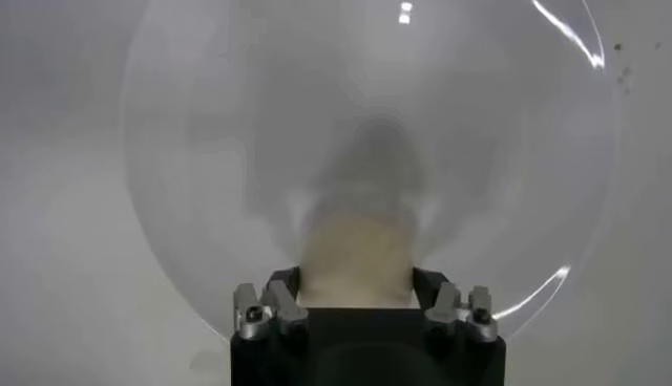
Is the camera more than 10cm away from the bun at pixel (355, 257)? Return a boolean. true
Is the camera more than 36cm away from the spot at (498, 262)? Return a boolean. false
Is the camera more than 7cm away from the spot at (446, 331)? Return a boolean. true
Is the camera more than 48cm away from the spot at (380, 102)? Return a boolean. false
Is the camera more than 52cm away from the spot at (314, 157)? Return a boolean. false
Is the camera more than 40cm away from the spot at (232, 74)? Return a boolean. false
